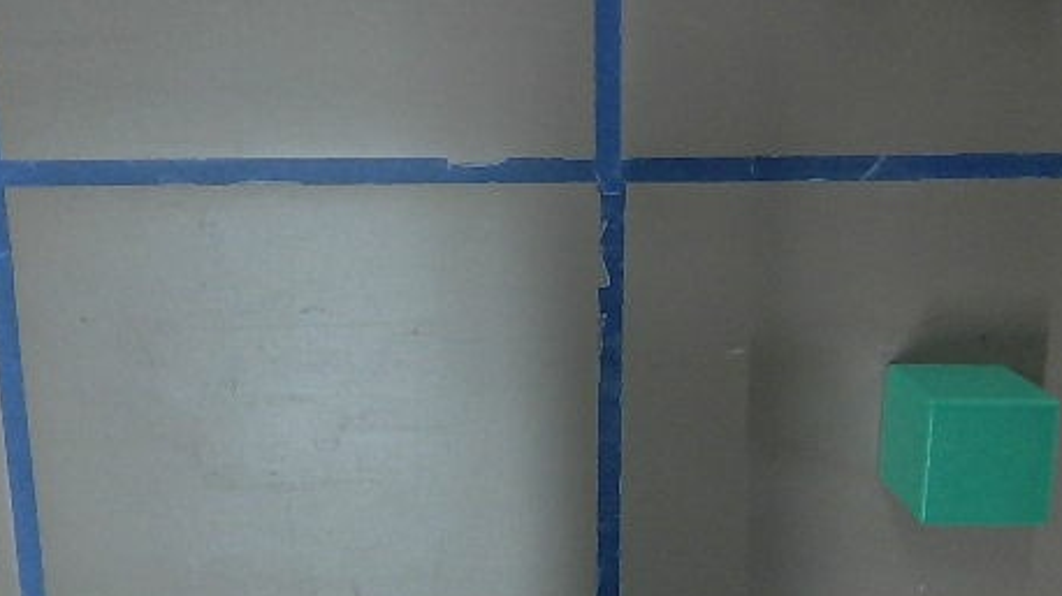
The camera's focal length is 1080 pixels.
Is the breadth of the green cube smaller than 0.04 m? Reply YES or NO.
NO.
